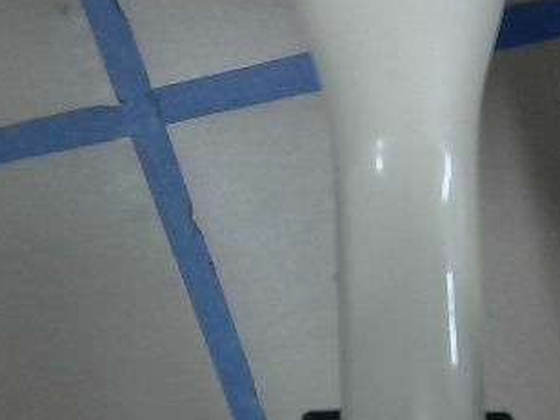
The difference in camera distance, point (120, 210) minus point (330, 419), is 75 mm.
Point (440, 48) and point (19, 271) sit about 159 mm from each other.
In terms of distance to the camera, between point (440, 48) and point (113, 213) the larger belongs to point (113, 213).
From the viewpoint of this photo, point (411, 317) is 135 mm away.
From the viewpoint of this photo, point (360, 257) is 137 mm away.
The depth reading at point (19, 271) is 247 mm.
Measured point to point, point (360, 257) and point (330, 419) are 37 mm apart.
